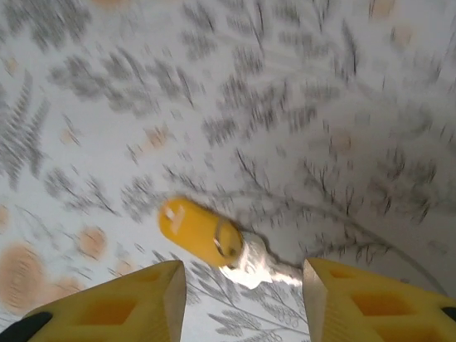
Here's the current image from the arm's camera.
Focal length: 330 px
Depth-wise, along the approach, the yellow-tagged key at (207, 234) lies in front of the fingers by 2.2 inches.
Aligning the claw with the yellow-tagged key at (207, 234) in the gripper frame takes 0.6 inches to the left and 1.2 inches down.
